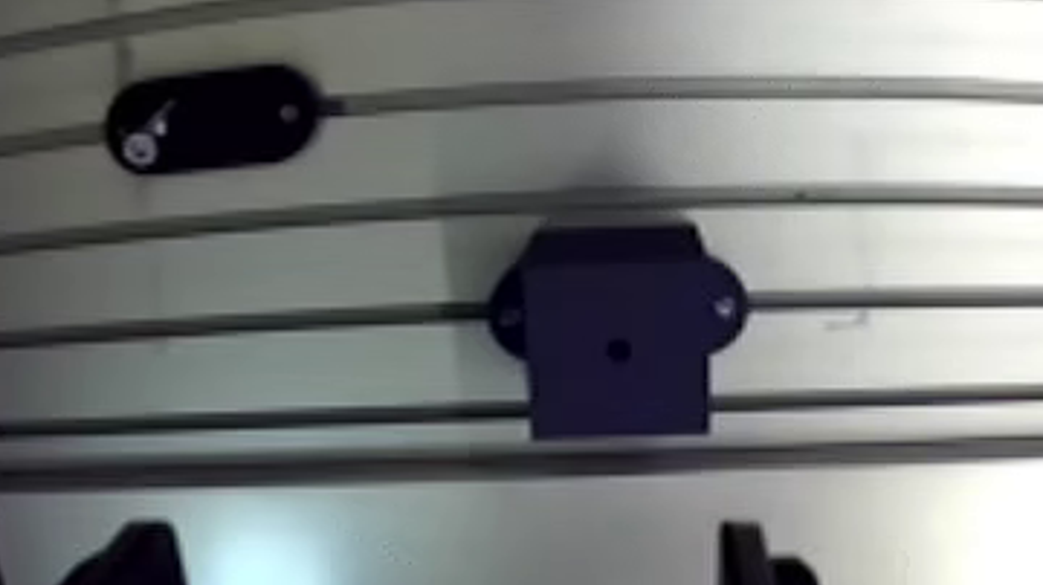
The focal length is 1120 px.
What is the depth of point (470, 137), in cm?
48.2
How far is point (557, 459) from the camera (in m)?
0.541
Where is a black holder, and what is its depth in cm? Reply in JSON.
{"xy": [618, 305], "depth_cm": 44.1}
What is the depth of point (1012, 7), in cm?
46.4
